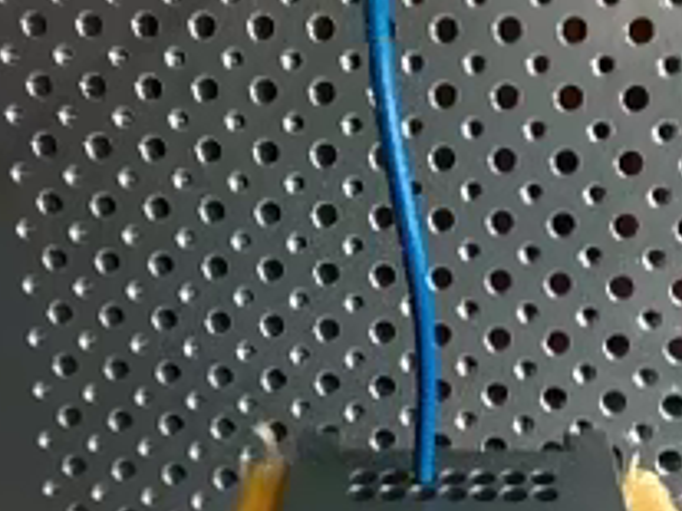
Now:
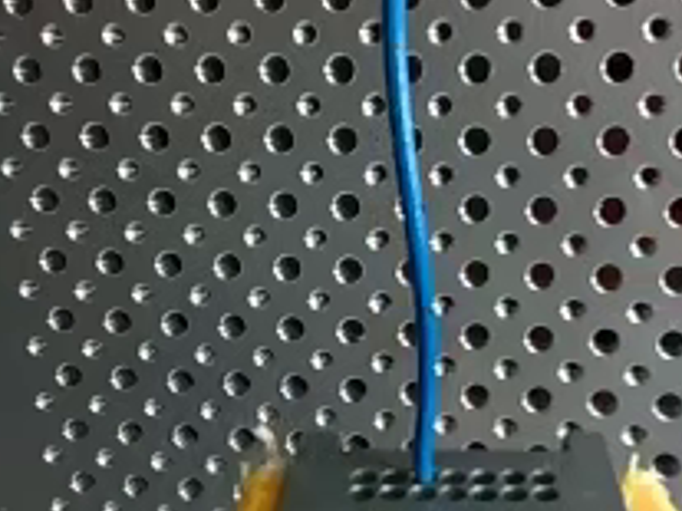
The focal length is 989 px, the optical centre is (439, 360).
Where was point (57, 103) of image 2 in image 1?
[76, 231]
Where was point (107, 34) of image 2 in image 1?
[122, 175]
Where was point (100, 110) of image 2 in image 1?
[113, 239]
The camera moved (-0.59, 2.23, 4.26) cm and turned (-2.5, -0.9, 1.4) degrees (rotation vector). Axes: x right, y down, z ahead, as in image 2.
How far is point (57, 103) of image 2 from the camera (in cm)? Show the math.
Match in image 1: (76, 231)
Lens distortion: small
Corrected for the turn = (76, 231) rotated by (2.5, 0.9, -1.4) degrees = (88, 196)
Parallax in y = 196 − 103 = 93 px
Pixels from centre = 196 − 360 = -164 px
Depth = (focal length × move down − pixels from centre × move ahead) ÷ parallax = (989 × 2.23 − (-164) × 4.26) ÷ 93 = (2205.47 − (-698.64)) ÷ 93 = 2904.11 ÷ 93 = 31.2 cm
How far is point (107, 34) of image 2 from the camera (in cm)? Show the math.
Match in image 1: (122, 175)
Lens distortion: small
Corrected for the turn = (122, 175) rotated by (2.5, 0.9, -1.4) degrees = (131, 139)
Parallax in y = 139 − 34 = 105 px
Pixels from centre = 139 − 360 = -221 px
Depth = (focal length × move down − pixels from centre × move ahead) ÷ parallax = (989 × 2.23 − (-221) × 4.26) ÷ 105 = (2205.47 − (-941.46)) ÷ 105 = 3146.93 ÷ 105 = 30.0 cm
